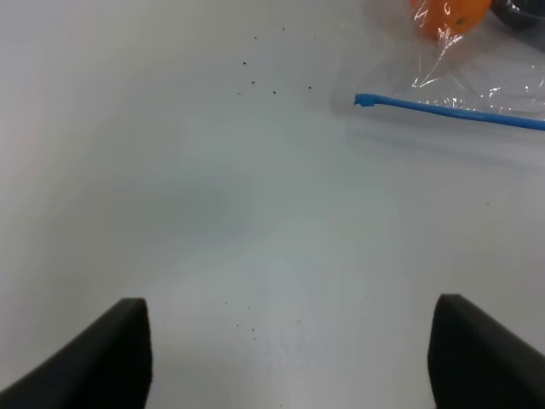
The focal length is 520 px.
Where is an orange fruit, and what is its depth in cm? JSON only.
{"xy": [441, 19], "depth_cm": 53.9}
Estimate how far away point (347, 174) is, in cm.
43.9
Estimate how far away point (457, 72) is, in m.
0.502
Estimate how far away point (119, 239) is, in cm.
40.8
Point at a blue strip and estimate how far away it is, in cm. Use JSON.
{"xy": [366, 100], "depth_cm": 48.1}
